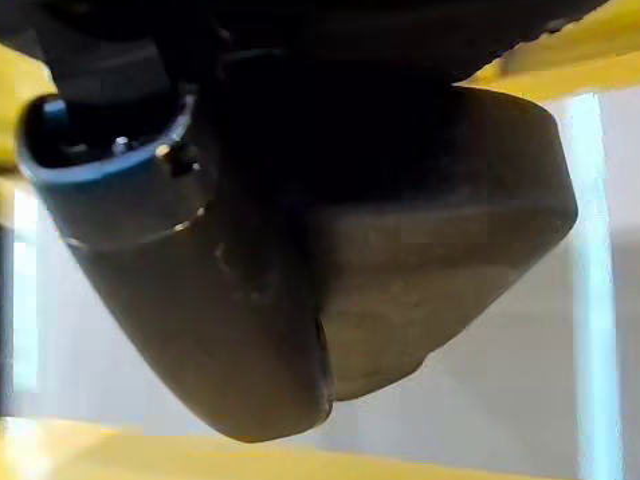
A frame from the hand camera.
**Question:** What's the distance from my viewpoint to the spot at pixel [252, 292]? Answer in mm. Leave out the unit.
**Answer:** 60

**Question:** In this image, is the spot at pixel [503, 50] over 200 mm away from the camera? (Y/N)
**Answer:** N.

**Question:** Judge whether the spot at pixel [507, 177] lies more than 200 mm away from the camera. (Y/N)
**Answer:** N.

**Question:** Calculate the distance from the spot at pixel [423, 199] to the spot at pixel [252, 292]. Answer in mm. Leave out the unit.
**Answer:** 35

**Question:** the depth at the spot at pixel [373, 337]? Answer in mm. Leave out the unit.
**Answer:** 90

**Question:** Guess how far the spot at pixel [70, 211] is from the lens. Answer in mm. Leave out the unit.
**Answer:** 50

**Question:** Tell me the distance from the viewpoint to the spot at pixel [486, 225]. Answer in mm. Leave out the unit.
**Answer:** 79

